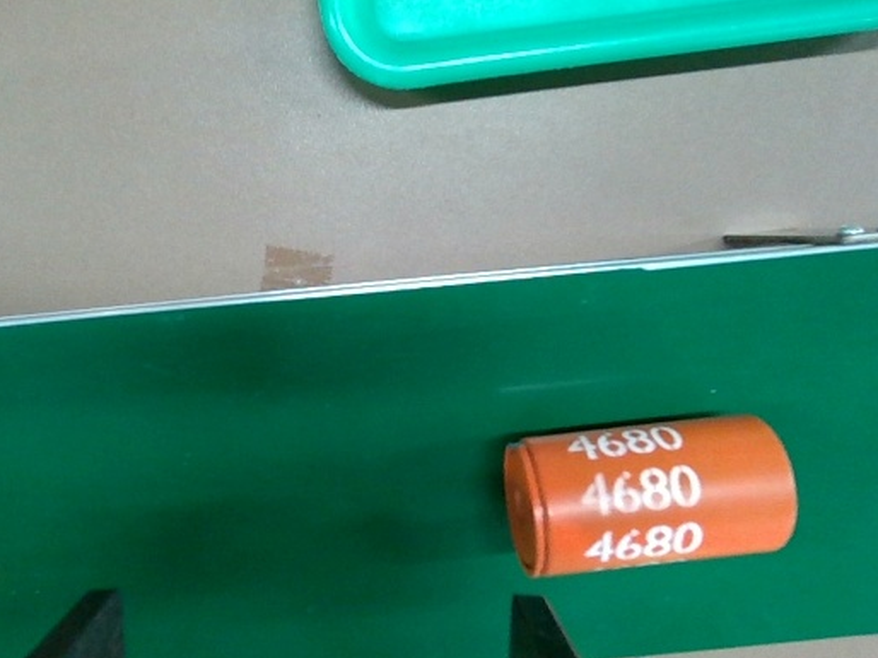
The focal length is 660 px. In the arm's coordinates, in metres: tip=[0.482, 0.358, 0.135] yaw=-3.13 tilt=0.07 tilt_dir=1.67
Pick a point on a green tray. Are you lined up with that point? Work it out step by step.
Green tray: pixel (414, 23)
Where the gripper would land: (332, 502)
Offset right in the picture ~ 0.034 m
Offset up in the picture ~ 0.177 m
Picture right, in the arm's axes = (cos(yaw), sin(yaw)) = (cos(-3.13), sin(-3.13)) = (-1.000, -0.012)
Picture up, in the arm's axes = (-sin(yaw), cos(yaw)) = (0.012, -1.000)
Move = offset right * picture right + offset up * picture up = 0.034 * (-1.000, -0.012) + 0.177 * (0.012, -1.000) = (-0.032, -0.177) m
Goal = tip + move = (0.482, 0.358) + (-0.032, -0.177) = (0.450, 0.181) m
Distance to move = sqrt((-0.032)**2 + (-0.177)**2) = 0.180 m
Lined up (within 0.02 m)? 0.180 >= 0.02, so no
